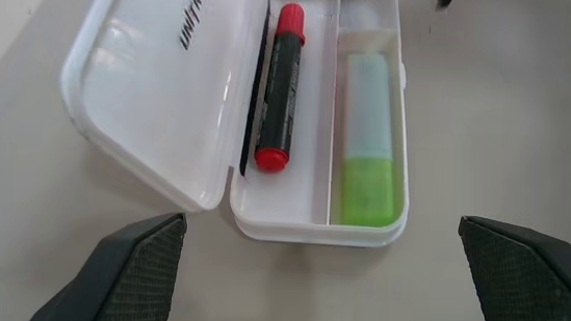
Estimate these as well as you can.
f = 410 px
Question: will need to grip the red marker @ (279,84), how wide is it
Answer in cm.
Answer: 1.7 cm

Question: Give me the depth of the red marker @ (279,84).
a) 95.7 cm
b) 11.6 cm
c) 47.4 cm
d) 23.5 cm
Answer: d

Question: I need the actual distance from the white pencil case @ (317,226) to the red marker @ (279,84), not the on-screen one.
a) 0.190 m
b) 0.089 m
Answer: b

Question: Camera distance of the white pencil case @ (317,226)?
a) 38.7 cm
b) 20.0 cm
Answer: b

